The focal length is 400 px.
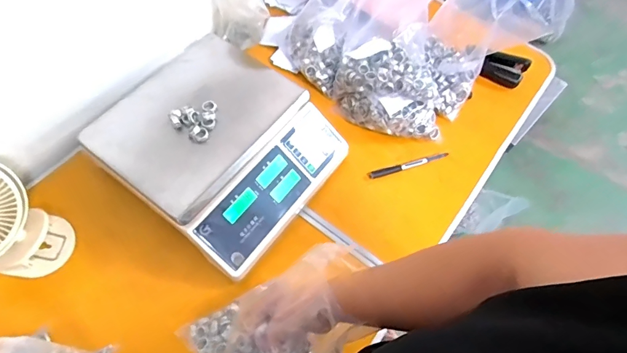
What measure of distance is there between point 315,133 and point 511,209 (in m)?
0.820

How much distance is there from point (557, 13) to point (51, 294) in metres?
1.902

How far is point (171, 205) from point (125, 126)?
15.5 centimetres

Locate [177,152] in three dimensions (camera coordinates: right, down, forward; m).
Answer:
(-0.198, -0.035, 0.588)

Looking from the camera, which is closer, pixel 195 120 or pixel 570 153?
pixel 195 120

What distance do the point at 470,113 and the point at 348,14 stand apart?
11.66 inches

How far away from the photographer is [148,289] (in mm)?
613

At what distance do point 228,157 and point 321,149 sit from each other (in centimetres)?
16.0

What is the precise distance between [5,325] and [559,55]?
6.809 ft

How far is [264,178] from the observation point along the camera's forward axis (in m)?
0.621

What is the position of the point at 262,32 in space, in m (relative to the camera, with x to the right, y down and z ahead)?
(-0.106, -0.297, 0.833)

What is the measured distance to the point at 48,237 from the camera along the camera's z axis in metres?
0.619

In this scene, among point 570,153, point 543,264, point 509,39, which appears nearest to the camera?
point 543,264

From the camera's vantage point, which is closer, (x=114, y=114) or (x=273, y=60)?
(x=114, y=114)

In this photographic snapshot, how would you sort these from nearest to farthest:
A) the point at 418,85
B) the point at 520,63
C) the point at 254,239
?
1. the point at 254,239
2. the point at 418,85
3. the point at 520,63

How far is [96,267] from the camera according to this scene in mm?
621

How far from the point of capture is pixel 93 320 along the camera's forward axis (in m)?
0.583

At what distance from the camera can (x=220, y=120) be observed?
618 mm

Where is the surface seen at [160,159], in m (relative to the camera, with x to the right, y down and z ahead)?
(-0.220, -0.024, 0.579)

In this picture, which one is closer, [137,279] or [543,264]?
[543,264]

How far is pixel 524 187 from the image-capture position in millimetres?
1604

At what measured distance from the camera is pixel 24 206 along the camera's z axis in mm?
581

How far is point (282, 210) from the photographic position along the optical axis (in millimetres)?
627
